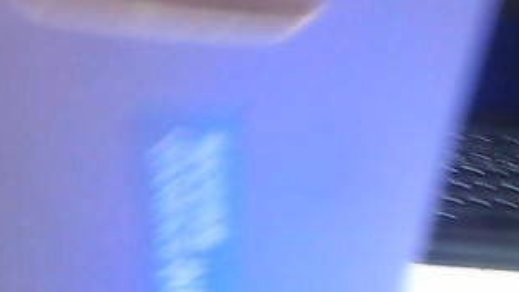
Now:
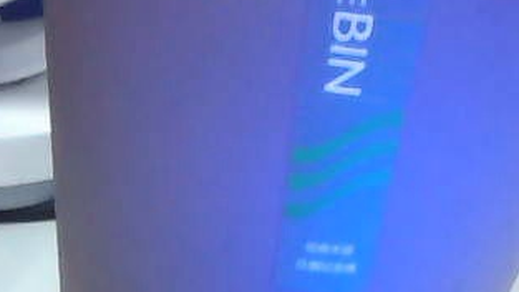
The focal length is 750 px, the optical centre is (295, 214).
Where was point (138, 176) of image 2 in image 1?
out of view
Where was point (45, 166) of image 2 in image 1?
out of view
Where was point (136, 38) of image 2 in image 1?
[13, 282]
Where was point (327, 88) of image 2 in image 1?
out of view
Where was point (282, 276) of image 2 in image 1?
out of view
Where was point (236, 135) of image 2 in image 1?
out of view
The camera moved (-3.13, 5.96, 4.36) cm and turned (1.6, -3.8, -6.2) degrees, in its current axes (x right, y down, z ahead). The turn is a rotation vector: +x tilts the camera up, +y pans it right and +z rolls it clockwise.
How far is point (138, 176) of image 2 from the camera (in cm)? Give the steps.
Same point in image 1: out of view, so can't triangulate
Depth by eye: about 20.0 cm
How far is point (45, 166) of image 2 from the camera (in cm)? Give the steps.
Same point in image 1: out of view, so can't triangulate
Depth by eye: about 42.8 cm
